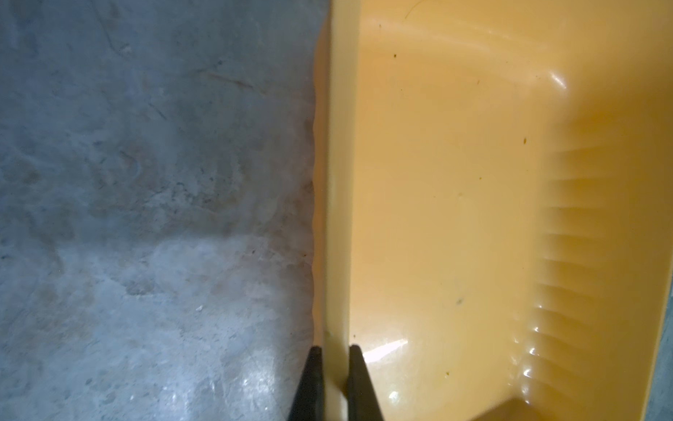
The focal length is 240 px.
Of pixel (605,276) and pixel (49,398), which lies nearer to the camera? Pixel (49,398)
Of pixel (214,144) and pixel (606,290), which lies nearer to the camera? Pixel (214,144)
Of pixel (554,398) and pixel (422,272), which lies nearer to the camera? Pixel (422,272)
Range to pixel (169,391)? Approximately 0.124 m
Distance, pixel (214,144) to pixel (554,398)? Approximately 0.302 m
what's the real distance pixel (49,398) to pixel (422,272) Approximately 0.198 m
